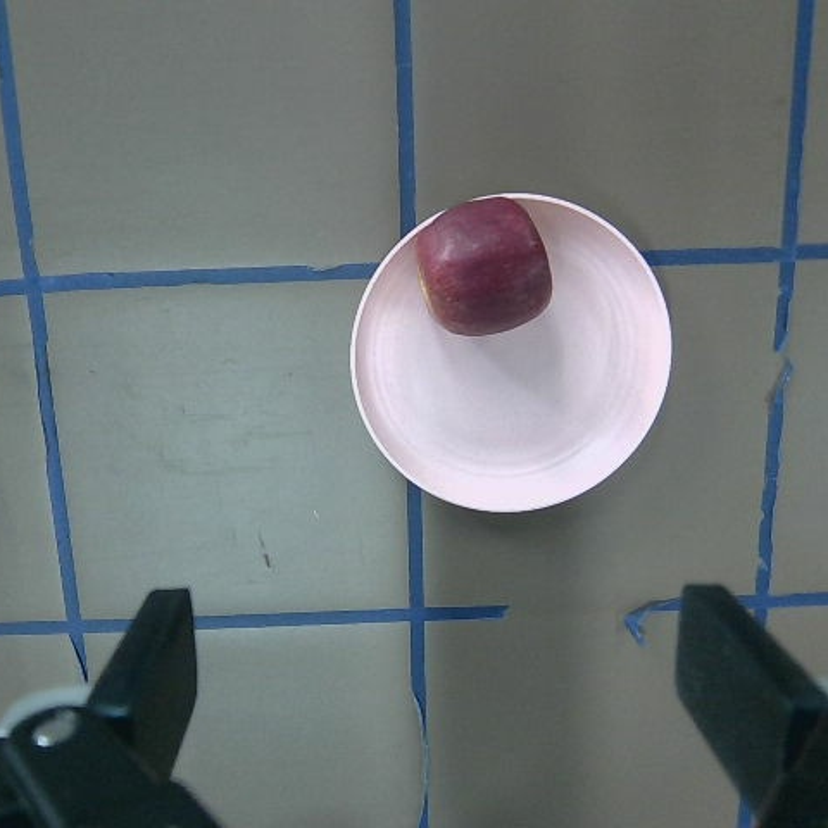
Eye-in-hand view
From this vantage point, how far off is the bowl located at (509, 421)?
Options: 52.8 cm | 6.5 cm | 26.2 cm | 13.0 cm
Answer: 52.8 cm
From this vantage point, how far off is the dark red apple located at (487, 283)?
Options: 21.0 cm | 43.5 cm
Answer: 43.5 cm
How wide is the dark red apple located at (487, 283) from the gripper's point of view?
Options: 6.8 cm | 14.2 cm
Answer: 6.8 cm
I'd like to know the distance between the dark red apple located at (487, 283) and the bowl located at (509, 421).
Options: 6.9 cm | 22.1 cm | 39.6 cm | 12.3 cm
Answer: 12.3 cm
